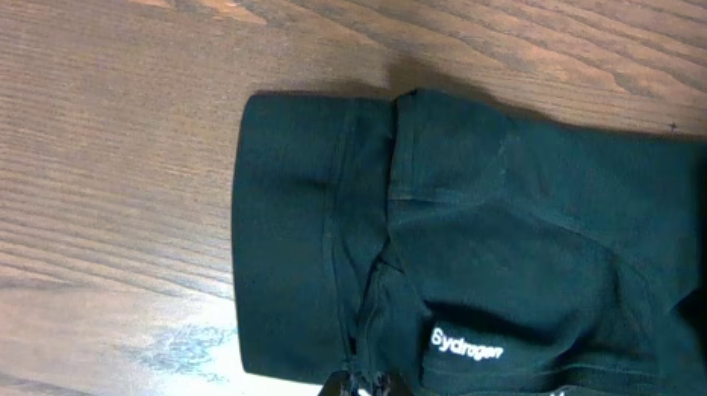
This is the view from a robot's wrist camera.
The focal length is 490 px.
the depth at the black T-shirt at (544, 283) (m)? About 0.319 m.
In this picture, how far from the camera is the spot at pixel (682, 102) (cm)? About 34.5 cm.
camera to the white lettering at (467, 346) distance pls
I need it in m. About 0.303 m.
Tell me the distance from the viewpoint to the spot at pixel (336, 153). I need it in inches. About 12.4 in.
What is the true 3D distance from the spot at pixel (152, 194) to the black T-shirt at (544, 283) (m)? About 0.259 m.
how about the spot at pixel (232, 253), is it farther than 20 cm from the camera Yep.
